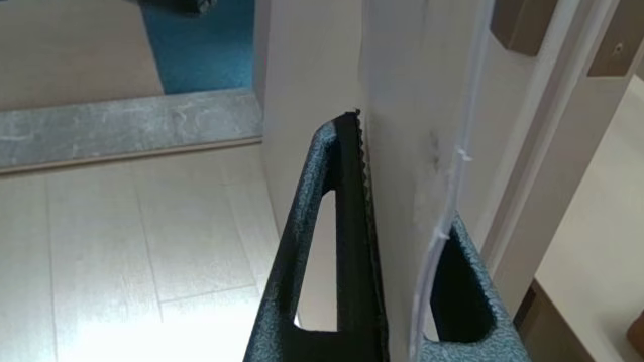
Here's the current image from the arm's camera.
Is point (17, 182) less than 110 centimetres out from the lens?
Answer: No
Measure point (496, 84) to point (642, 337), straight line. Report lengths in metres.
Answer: 0.426 metres
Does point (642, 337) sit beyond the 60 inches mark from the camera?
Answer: No
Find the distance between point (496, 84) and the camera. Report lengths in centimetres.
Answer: 46.5 centimetres
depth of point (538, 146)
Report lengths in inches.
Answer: 17.3 inches
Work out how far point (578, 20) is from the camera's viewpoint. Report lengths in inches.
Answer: 14.9 inches
